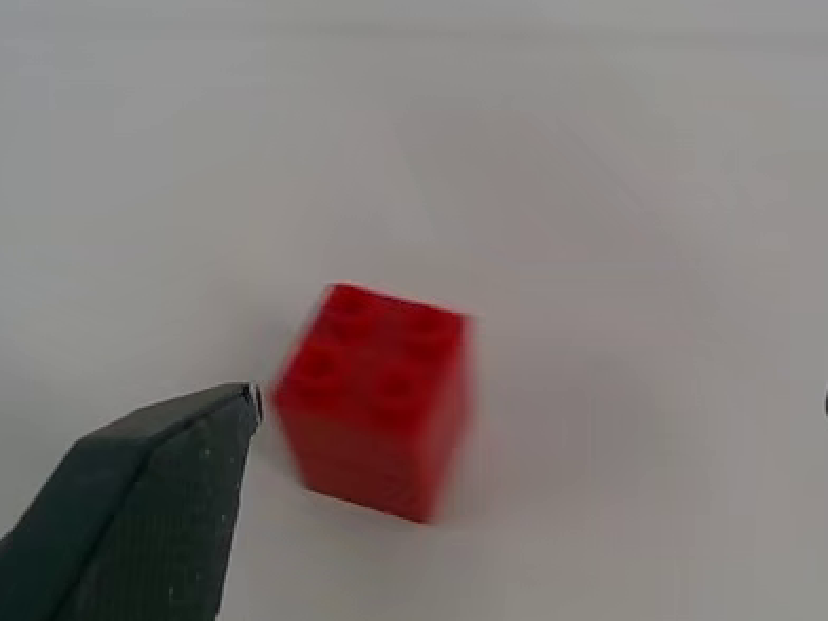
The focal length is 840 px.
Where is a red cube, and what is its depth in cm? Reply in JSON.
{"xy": [372, 393], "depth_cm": 15.7}
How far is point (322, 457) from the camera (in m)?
0.167
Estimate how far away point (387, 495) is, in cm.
17.0
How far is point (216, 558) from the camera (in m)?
0.089
